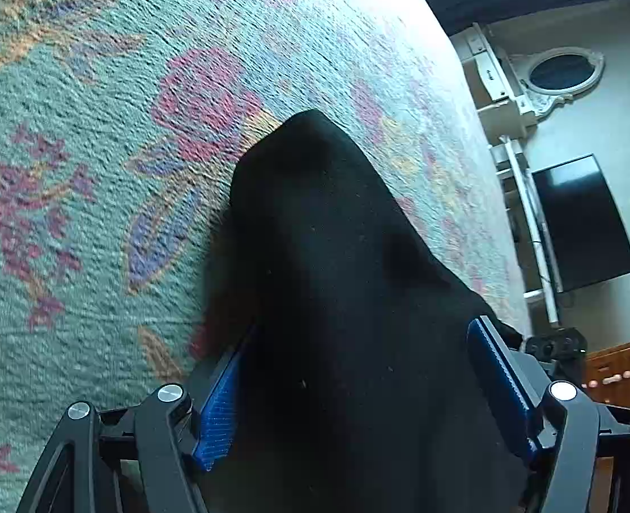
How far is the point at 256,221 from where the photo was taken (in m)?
0.117

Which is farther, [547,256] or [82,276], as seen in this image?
[547,256]

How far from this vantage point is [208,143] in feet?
0.426

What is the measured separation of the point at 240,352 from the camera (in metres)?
0.102

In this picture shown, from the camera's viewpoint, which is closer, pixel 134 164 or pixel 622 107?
pixel 134 164

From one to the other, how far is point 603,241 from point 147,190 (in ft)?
7.156

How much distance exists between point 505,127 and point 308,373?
104.55 inches

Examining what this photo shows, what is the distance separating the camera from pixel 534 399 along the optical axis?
70mm

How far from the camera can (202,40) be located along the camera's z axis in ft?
0.443

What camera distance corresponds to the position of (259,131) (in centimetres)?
15.7

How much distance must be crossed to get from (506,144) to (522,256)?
0.807 meters

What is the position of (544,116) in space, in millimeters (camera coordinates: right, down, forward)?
(1780, -1091, 2124)

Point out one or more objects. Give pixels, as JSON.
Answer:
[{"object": "floral rug", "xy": [53, 108]}]

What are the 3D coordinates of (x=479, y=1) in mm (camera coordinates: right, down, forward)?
(1391, -2284, 2216)

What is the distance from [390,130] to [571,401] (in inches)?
11.91

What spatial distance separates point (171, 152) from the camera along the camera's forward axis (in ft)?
0.376

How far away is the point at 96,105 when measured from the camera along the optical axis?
0.295ft
